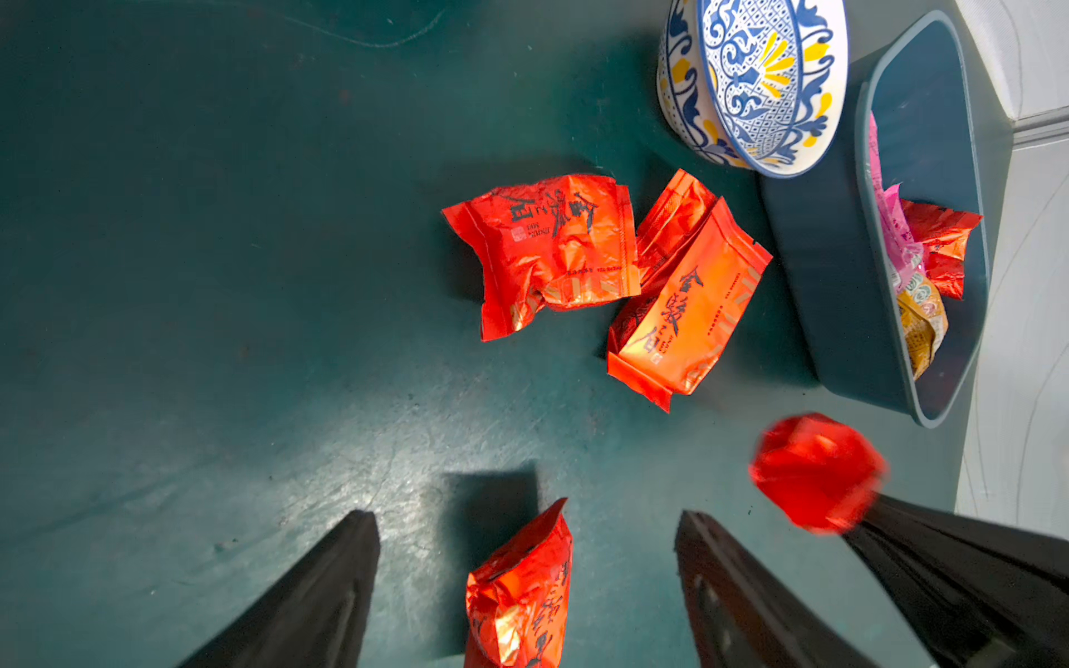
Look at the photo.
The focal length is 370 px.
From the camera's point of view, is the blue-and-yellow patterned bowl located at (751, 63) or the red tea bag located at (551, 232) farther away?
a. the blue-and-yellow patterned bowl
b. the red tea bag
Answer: a.
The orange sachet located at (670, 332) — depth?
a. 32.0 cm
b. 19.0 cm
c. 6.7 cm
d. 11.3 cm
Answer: b.
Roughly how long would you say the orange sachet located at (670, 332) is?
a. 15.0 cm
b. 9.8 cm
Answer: b.
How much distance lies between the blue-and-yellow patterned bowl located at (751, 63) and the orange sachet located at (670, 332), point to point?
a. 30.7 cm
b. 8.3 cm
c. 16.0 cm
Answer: c.
